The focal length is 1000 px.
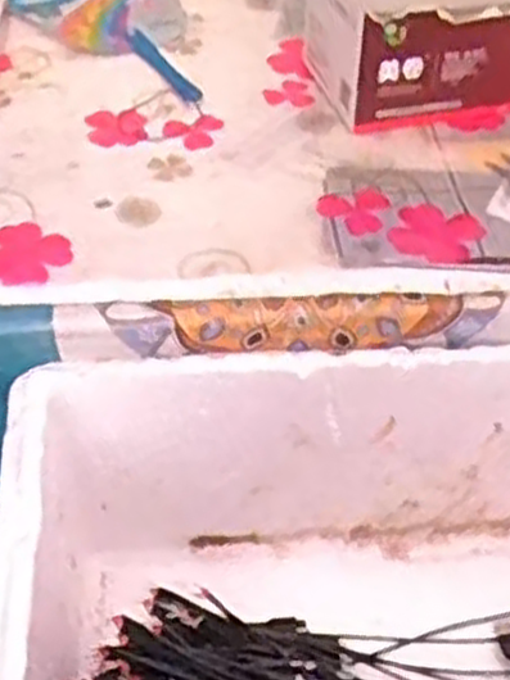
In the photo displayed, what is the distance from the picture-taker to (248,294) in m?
0.657

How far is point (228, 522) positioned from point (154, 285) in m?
0.215

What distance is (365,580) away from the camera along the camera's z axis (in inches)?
30.27

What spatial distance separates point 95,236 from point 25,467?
6.94 inches

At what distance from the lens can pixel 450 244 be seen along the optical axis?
2.218ft

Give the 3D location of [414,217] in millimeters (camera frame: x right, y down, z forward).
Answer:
(110, -84, 699)

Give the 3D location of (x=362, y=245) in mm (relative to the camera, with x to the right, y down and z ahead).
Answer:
(72, -63, 679)

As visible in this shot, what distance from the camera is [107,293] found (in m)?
0.650

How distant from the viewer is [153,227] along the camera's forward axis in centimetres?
69.7

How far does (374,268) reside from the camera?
2.176ft

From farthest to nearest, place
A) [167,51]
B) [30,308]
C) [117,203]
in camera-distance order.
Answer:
[167,51], [117,203], [30,308]

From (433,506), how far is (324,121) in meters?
0.307

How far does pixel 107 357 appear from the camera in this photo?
653 mm

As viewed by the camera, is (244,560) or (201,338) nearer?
(201,338)

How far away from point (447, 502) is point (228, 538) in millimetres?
172

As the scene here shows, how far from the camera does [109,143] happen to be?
768 mm

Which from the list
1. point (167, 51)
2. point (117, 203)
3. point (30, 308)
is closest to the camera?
point (30, 308)

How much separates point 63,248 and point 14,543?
8.45 inches

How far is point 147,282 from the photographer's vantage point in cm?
65.6

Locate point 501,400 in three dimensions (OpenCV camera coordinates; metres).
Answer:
(0.166, 0.041, 0.670)

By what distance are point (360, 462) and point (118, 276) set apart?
217 millimetres

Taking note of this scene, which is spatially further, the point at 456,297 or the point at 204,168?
the point at 204,168

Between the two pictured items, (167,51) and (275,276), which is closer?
(275,276)
